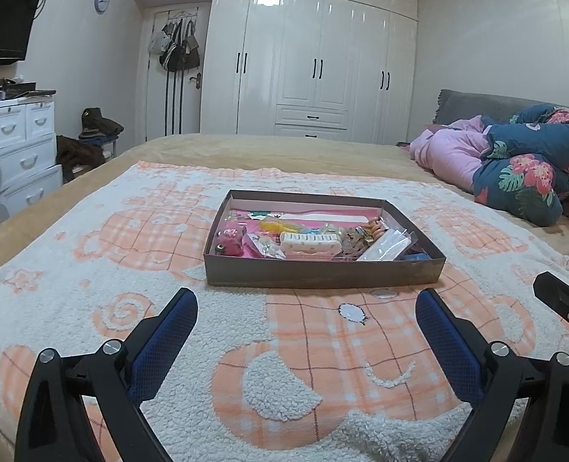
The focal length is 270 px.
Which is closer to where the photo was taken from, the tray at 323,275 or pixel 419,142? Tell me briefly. That would be the tray at 323,275.
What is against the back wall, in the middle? A white wardrobe
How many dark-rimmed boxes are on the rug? One
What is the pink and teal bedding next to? The pink and teal bedding is next to a grey cushion or backrest.
